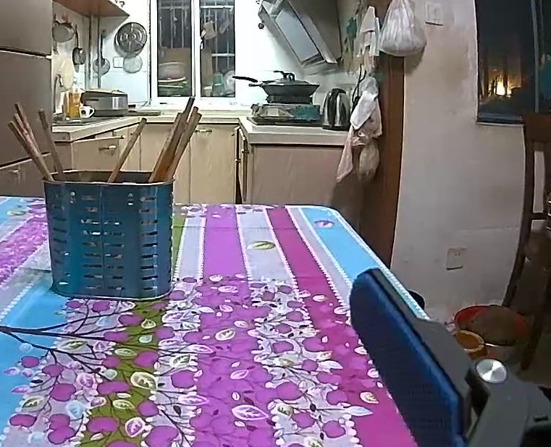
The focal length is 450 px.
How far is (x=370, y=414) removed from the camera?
1.106 ft

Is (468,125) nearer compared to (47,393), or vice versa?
(47,393)

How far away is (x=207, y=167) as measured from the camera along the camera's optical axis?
3358mm

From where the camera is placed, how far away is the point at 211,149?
3314 mm

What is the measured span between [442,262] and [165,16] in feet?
10.09

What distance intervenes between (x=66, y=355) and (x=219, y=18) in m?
3.77

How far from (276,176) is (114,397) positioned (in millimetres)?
1657

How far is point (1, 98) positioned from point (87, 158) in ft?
2.99

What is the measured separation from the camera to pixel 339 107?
2.19 meters

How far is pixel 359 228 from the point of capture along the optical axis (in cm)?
206.3

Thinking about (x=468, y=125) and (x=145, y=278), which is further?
(x=468, y=125)

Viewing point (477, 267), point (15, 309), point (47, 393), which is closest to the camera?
point (47, 393)

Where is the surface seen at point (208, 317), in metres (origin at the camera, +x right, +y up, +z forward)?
(-0.070, -0.104, 0.482)

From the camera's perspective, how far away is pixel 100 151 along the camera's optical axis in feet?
6.74

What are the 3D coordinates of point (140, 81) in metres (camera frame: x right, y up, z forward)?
(-1.137, 1.213, 3.533)

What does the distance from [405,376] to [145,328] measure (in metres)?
0.39

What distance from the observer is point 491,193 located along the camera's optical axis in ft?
5.90

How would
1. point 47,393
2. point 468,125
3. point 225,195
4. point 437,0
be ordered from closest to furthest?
point 47,393 → point 437,0 → point 468,125 → point 225,195

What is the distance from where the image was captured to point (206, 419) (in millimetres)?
321

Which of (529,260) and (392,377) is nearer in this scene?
(392,377)

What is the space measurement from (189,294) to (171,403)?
204 mm

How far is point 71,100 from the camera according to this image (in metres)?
2.91

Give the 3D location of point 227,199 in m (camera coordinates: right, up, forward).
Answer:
(-0.373, 0.184, 3.462)
